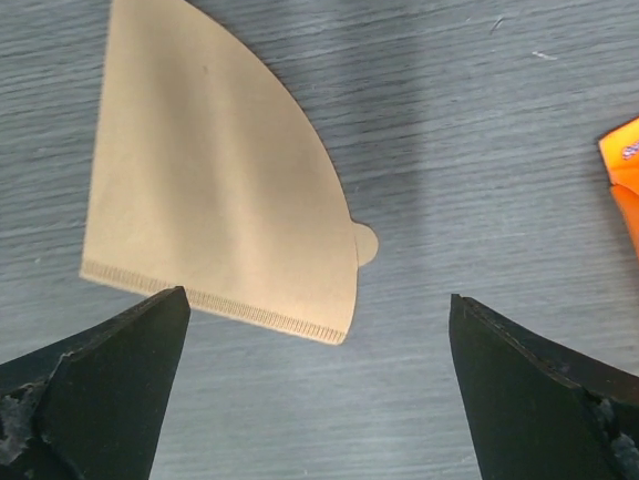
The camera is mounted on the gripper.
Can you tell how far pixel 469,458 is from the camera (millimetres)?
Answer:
233 mm.
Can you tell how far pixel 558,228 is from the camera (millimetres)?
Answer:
181 mm.
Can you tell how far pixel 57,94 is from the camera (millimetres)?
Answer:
173 mm.
